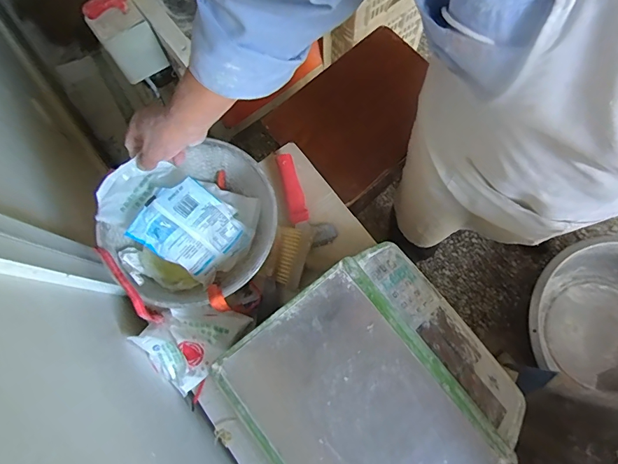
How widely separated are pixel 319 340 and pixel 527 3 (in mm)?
426

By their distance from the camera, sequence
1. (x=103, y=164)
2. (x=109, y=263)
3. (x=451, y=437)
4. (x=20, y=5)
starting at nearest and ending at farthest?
1. (x=451, y=437)
2. (x=109, y=263)
3. (x=103, y=164)
4. (x=20, y=5)

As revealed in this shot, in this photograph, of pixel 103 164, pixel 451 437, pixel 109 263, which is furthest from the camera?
pixel 103 164

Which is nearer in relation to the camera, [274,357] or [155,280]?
[274,357]

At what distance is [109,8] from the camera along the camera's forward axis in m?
0.785

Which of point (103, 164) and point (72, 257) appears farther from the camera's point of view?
point (103, 164)

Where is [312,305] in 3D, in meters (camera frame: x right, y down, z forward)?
(0.005, 0.097, 0.533)

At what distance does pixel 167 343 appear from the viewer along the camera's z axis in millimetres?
592

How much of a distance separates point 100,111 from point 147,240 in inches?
41.78

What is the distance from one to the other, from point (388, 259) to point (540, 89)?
1.278ft

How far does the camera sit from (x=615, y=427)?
0.511m

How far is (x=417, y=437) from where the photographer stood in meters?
0.483

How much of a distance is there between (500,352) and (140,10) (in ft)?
4.103

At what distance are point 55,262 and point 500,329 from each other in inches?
45.66

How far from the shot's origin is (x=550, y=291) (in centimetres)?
121.6

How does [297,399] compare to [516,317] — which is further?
[516,317]

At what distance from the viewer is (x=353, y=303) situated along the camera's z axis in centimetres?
53.1

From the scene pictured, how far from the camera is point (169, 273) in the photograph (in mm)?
627

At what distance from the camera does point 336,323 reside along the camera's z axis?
527 mm

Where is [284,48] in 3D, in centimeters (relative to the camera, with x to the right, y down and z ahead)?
(-2.3, -17.6, 38.7)

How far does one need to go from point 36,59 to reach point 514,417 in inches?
69.24

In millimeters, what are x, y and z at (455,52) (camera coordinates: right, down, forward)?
(91, -112, 246)

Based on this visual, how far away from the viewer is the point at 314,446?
48.7 centimetres
